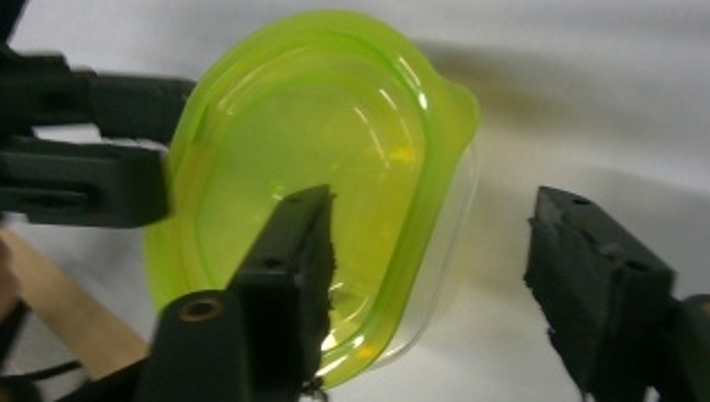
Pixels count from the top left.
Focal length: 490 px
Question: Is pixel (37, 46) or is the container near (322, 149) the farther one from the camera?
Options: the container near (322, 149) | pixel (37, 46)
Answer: pixel (37, 46)

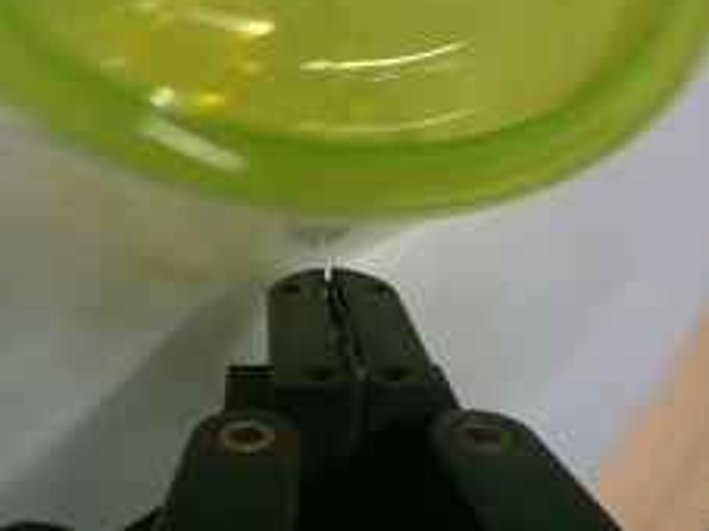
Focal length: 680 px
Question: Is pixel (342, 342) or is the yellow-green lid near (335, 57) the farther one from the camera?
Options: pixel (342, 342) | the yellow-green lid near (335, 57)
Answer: the yellow-green lid near (335, 57)

